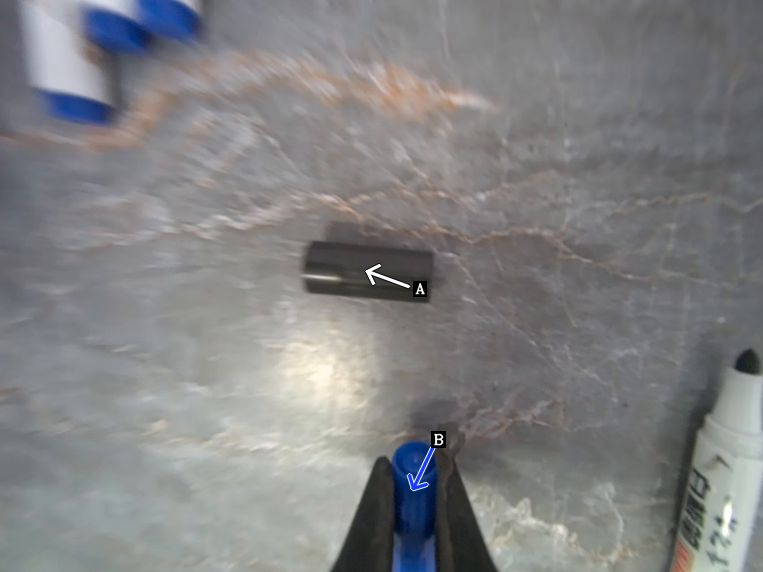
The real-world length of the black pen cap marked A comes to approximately 0.03 metres.
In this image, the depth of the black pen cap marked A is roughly 0.09 metres.
